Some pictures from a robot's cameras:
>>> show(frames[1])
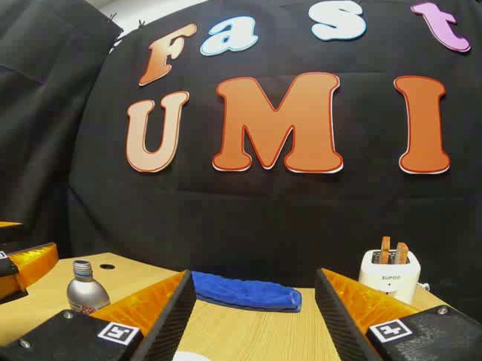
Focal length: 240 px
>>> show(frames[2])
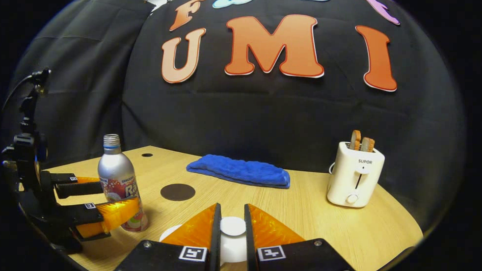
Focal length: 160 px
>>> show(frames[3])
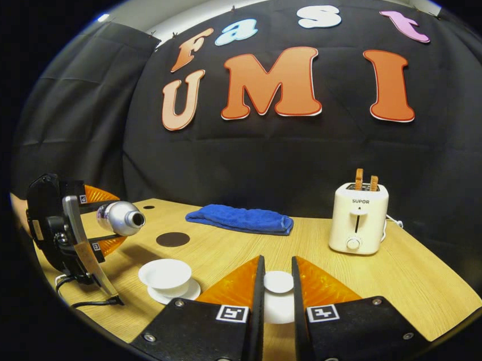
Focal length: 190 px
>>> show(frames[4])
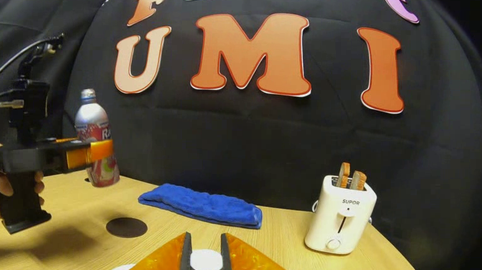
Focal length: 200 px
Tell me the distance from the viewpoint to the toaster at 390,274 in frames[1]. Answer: 12.7 in or so.
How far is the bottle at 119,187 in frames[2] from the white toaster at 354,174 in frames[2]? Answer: Close to 17.8 in.
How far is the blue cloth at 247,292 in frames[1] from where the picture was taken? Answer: 21.5 in, roughly.
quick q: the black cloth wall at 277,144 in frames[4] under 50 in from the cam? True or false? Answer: true
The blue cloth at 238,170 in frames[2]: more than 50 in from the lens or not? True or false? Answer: false
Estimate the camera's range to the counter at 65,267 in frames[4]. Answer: It's 5.7 in away.
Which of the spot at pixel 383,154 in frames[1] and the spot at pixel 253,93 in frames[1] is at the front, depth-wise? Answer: The spot at pixel 383,154 in frames[1] is closer to the camera.
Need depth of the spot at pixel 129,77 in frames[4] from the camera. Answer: 25.8 in or so.
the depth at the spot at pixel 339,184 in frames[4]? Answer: About 16.0 in.
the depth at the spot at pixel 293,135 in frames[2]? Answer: Depth: 20.6 in.
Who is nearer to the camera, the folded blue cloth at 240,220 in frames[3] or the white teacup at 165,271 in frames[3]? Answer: The white teacup is closer.
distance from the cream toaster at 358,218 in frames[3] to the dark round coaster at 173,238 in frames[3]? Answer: Roughly 18.1 in.
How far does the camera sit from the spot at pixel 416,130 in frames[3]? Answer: It's roughly 12.3 in from the lens.
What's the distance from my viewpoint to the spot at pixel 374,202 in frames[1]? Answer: The camera is 20.0 in from the spot at pixel 374,202 in frames[1].
